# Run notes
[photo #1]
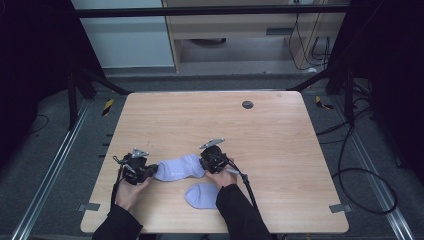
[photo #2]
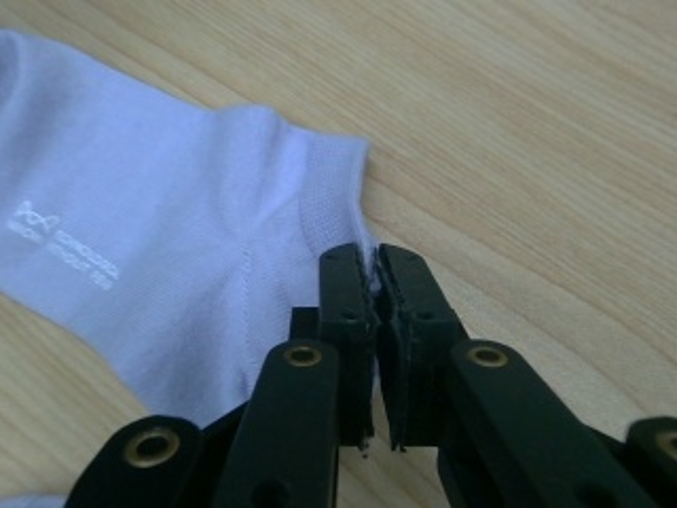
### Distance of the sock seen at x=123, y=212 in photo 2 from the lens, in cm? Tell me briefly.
Maybe 12.5 centimeters.

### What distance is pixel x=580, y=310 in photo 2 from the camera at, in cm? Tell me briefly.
Maybe 11.8 centimeters.

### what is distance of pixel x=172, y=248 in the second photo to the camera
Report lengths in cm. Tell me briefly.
About 11.1 centimeters.

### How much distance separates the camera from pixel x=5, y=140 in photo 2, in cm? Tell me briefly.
About 13.2 centimeters from the camera.

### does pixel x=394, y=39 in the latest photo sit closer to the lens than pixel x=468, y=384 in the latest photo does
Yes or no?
No

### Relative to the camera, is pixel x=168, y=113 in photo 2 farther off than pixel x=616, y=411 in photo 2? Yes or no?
Yes

